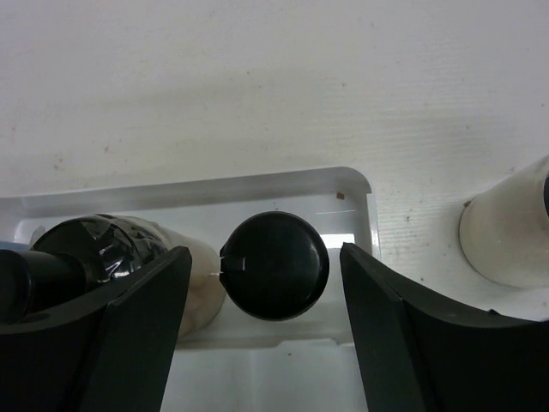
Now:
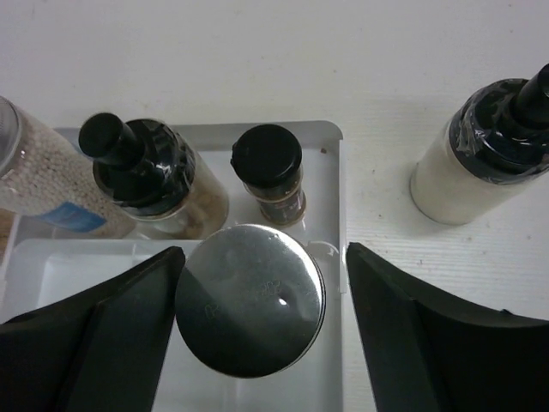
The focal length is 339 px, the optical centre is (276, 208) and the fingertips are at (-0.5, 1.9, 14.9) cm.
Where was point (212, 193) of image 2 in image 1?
[203, 273]
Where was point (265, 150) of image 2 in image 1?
[270, 260]
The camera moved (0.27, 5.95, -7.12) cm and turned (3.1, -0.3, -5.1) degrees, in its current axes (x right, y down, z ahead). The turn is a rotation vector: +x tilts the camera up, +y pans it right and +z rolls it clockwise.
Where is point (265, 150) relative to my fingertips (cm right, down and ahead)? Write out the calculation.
In image 1: (270, 260)
Lens distortion: small
Corrected for the turn = (270, 260) rotated by (-3.1, 0.3, 5.1) degrees = (266, 278)
Disparity in y = 278 - 150 = 128 px
Pixels from centre = 278 - 208 = 70 px
Depth = (focal length · move down - pixels from centre · move ahead) / disparity = (339 · 5.95 - 70 · (-7.12)) / 128 = (2017.05 - (-498.4)) / 128 = 2515.45 / 128 = 19.7 cm
Right of the camera = (x - centre x) · depth / focal length = (265 - 276) · 19.7 / 339 = -0.6 cm
Down from the camera = (y - centre y) · depth / focal length = (150 - 208) · 19.7 / 339 = -3.4 cm
Offset = (right, down, depth) - fingertips = (-0.6, -3.4, 19.7) - (-0.5, 1.9, 14.9) = (-0.1, -5.3, 4.8) cm
Would the fingertips close on that exact spot? no
